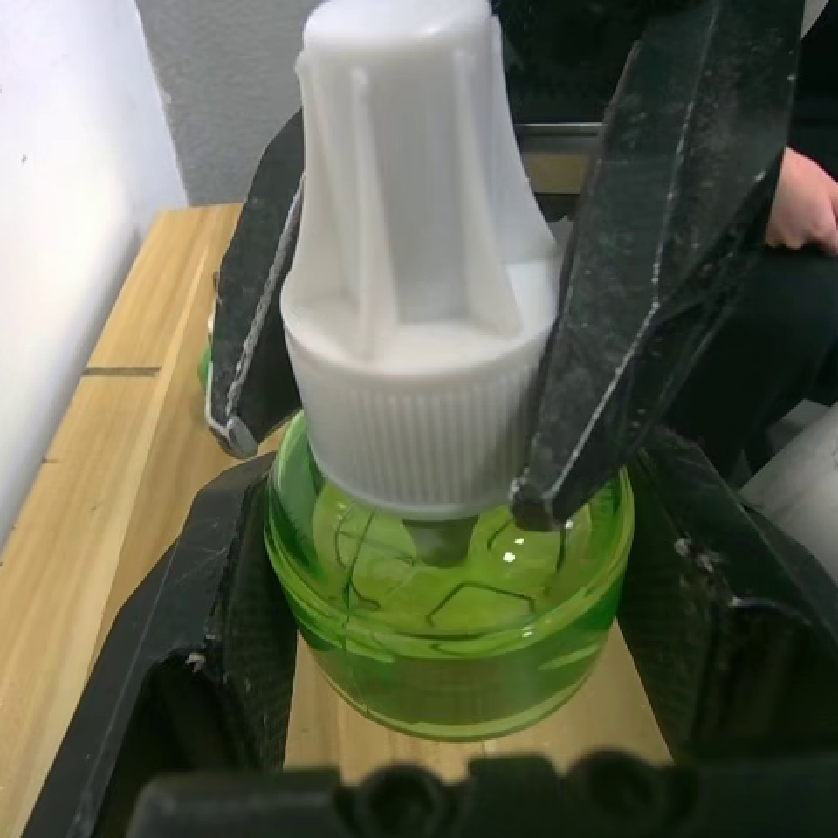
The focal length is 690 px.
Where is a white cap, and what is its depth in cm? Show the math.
Location: (421, 288)
Edges: (294, 259), (557, 259)
Apparent size = 557 - 294 = 263 px
Physical size ≈ 2.3 cm
Depth = focal length * physical size / apparent size = 690 * 2.3 / 263 = 6.0 cm
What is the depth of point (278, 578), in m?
0.077
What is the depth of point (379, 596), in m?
0.068
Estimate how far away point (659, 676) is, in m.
0.072
